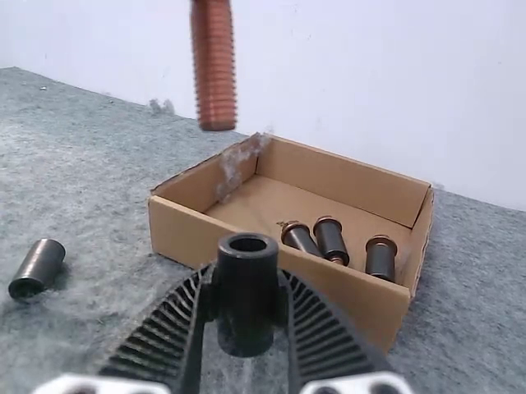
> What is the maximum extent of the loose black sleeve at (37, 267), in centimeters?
3.9 cm
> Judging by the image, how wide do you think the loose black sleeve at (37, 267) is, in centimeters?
2.2 cm
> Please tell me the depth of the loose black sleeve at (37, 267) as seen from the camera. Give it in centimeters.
21.9 cm
